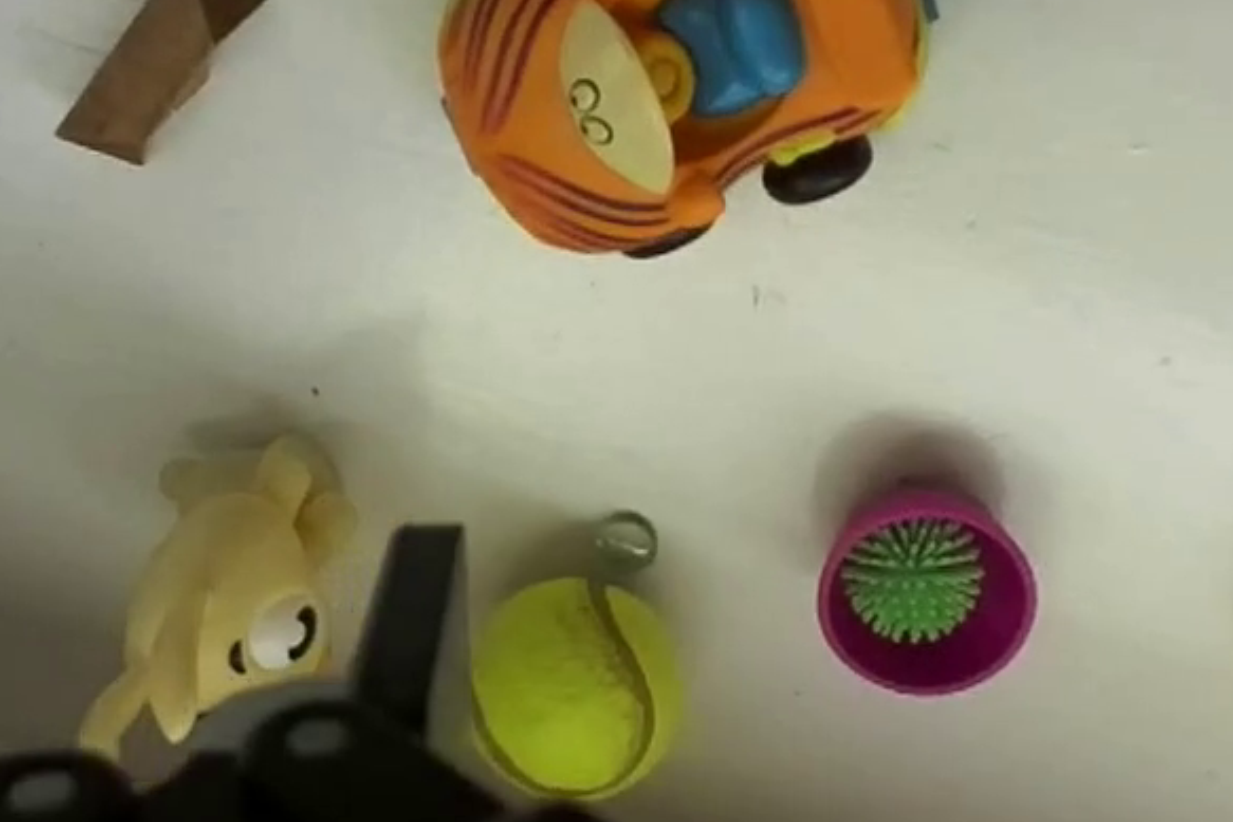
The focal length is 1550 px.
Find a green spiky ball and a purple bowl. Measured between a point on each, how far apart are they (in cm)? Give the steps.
Green spiky ball: at (914, 575), depth: about 44.4 cm
Purple bowl: at (995, 626), depth: about 43.8 cm
Offset across the image: about 2.5 cm
Depth offset = 44.4 - 43.8 = 0.6 cm
Total distance = sqrt(offset across the image^2 + depth offset^2) = sqrt(2.5^2 + 0.6^2) = 2.6 cm
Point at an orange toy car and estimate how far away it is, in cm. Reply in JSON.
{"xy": [694, 51], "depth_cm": 36.1}
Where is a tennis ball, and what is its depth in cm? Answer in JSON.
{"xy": [574, 687], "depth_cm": 42.5}
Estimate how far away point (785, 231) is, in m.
0.425
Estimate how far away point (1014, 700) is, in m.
0.475
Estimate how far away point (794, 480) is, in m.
0.455
